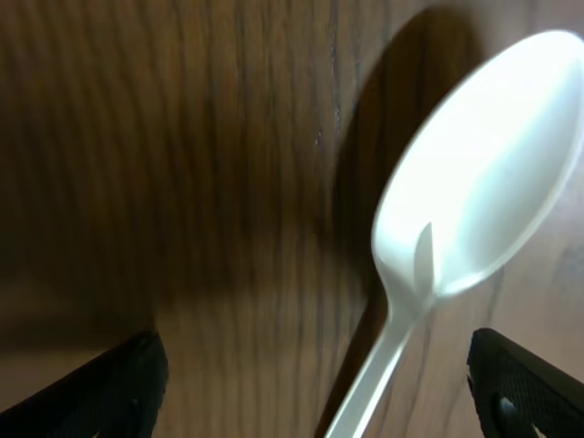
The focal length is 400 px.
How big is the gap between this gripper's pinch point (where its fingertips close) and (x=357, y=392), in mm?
28

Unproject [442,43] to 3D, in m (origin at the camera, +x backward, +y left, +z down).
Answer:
(-0.075, -0.029, -0.034)

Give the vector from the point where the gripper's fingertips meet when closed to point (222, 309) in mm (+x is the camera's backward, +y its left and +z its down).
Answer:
(-4, 22, -12)

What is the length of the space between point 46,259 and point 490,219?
99 millimetres

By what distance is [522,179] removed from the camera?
0.268 ft

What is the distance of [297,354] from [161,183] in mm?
58

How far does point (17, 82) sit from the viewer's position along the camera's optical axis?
74mm

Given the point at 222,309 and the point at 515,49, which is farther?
the point at 222,309

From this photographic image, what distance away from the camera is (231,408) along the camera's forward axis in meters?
0.114

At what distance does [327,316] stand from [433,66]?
0.211ft

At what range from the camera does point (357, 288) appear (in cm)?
9.9

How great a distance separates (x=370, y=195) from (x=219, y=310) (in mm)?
47

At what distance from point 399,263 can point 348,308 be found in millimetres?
21

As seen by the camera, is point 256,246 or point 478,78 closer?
point 478,78

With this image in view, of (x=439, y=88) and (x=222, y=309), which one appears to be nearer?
(x=439, y=88)

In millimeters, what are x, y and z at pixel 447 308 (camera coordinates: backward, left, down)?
(-104, -42, 24)

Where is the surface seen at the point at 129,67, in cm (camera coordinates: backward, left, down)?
(-7.4, 3.0, -2.8)

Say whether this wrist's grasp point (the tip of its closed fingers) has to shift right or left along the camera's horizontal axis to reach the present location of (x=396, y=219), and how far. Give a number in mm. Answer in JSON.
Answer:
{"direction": "right", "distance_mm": 18}

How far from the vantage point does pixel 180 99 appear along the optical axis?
77 mm

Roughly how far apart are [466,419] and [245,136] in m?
0.115

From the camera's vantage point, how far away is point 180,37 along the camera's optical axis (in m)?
0.072

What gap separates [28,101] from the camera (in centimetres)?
7.5

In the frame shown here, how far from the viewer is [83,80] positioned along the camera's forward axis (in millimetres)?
74

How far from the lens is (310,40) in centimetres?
7.4

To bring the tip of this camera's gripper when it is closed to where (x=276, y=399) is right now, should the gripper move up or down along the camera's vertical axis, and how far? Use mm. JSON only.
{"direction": "down", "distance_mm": 18}
